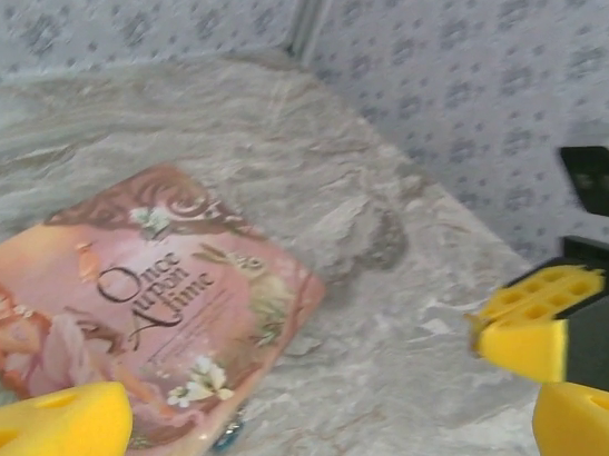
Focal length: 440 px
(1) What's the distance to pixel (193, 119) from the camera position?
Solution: about 56.3 centimeters
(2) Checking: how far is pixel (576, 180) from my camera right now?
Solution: about 21.8 centimeters
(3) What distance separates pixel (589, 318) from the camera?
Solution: about 17.9 centimeters
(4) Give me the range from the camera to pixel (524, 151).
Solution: about 62.9 centimeters
